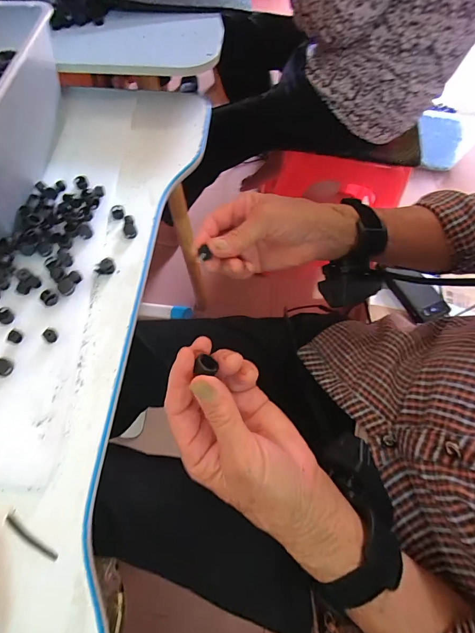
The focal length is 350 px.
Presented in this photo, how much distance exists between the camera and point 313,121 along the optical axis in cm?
63.7

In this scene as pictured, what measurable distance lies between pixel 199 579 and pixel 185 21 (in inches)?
29.91

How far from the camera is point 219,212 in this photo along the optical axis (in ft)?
1.061

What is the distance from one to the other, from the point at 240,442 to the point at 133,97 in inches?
21.44

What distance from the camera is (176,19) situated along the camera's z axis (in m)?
0.486

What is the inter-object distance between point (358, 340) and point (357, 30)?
0.486m

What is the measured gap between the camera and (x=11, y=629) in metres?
0.269

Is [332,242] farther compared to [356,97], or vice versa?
[356,97]

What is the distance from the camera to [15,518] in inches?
11.55

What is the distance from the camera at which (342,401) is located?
1.332ft

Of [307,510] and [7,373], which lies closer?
[307,510]

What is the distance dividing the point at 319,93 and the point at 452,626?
690mm

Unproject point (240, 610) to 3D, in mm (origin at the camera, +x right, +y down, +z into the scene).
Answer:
(-3, 301, 426)

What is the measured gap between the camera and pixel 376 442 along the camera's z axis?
0.370 meters

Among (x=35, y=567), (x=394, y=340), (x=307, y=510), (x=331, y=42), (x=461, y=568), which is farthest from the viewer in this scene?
(x=331, y=42)

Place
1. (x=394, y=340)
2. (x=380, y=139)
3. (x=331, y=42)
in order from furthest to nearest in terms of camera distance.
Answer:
1. (x=380, y=139)
2. (x=331, y=42)
3. (x=394, y=340)

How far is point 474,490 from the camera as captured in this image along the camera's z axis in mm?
283

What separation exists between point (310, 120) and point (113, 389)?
59.8 centimetres

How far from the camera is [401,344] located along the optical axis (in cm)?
40.5

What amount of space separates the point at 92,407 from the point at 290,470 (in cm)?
18.9

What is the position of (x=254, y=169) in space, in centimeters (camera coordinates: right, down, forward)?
(4.9, -47.3, 104.3)

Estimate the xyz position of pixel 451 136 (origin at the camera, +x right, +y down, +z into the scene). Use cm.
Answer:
(77.8, -67.9, 129.2)
